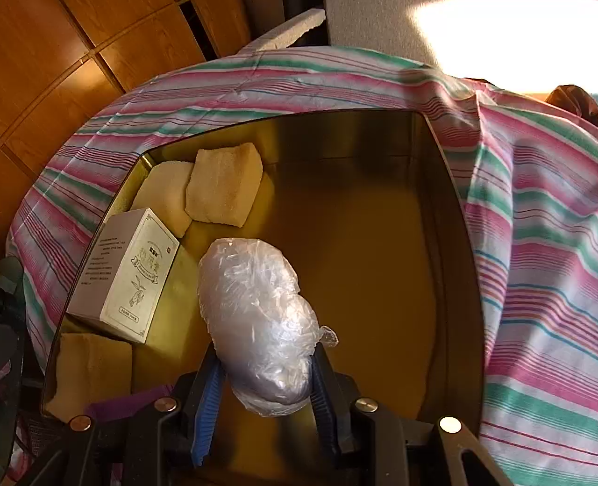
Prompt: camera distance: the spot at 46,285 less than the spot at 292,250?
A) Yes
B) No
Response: B)

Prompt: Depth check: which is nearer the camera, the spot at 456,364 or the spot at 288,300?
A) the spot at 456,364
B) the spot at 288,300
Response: B)

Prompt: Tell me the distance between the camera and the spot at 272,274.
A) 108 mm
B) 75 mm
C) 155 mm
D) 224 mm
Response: A)

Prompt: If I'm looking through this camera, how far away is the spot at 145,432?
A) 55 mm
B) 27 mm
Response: A)

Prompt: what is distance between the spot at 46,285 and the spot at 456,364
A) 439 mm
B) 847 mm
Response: A)

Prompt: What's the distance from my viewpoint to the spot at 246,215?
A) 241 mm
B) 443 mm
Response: A)

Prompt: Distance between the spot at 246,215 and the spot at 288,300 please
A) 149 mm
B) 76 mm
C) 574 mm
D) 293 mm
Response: A)

